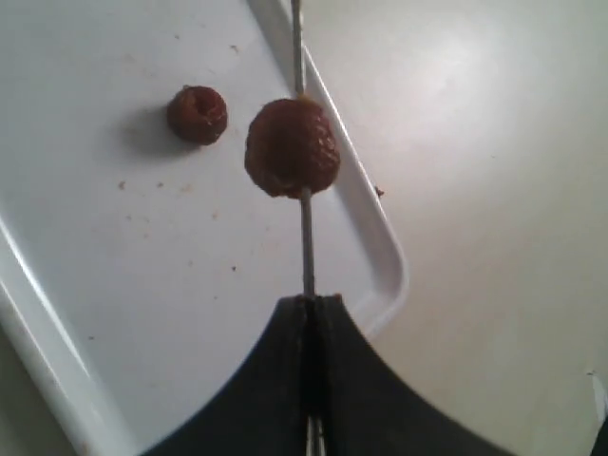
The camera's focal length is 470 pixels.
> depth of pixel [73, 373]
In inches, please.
About 7.2 inches
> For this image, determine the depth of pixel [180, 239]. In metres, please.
About 0.219 metres
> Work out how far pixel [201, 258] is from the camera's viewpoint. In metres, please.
About 0.223 metres
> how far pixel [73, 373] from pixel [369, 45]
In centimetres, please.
About 26.6 centimetres
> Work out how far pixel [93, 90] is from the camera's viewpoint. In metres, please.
About 0.209 metres
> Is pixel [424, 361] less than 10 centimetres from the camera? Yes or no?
No
